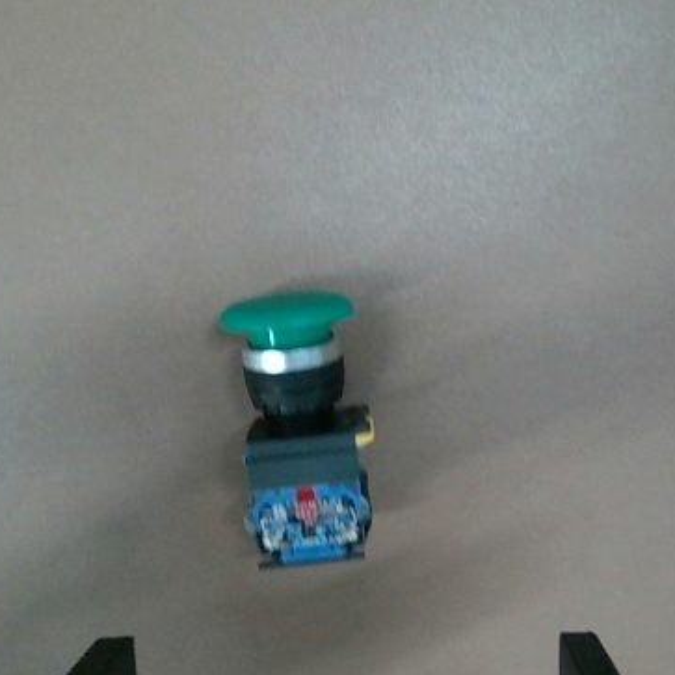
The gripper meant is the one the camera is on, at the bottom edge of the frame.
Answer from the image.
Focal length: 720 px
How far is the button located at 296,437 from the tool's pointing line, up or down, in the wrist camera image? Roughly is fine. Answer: up: 0.04 m
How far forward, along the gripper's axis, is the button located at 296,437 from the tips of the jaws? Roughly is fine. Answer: about 0.05 m
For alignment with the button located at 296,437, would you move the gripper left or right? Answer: left
